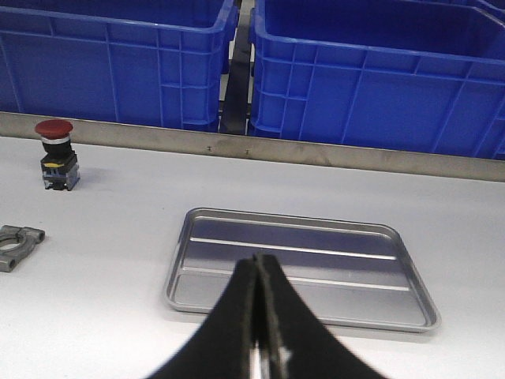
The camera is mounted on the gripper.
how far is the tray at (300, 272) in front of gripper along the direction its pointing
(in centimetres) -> 22
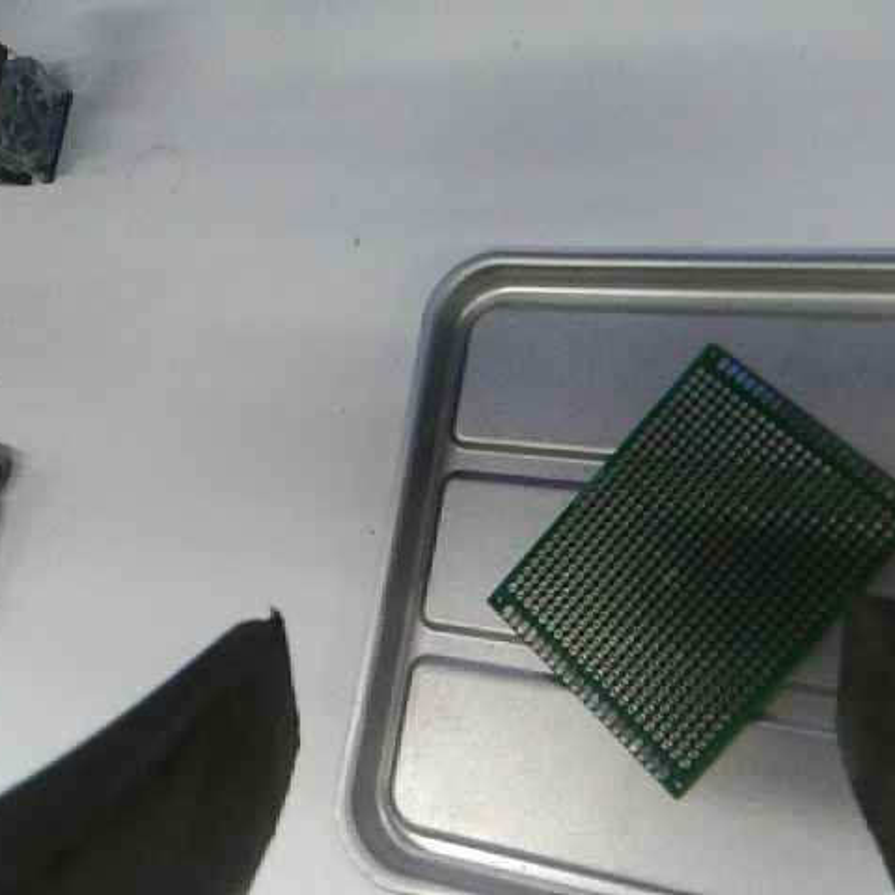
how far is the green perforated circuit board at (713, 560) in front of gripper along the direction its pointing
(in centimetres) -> 8
